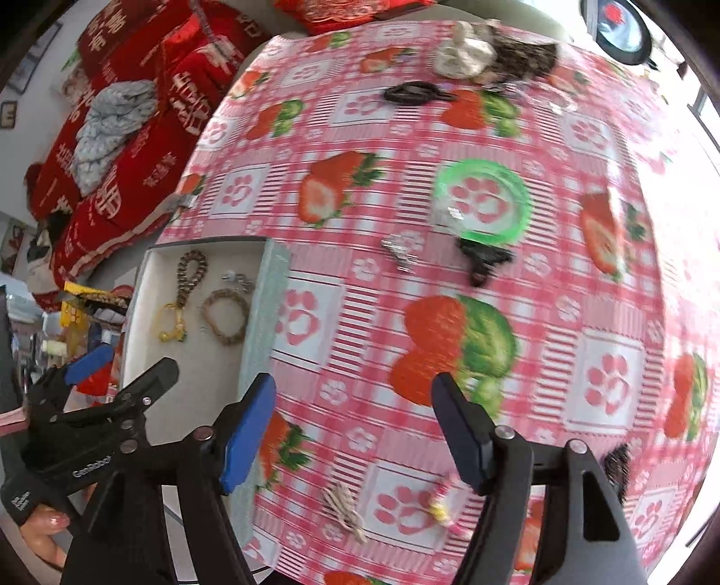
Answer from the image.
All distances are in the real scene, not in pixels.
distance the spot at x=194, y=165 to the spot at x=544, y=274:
46 centimeters.
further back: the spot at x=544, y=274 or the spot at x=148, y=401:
The spot at x=544, y=274.
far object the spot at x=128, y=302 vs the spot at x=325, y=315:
The spot at x=128, y=302.
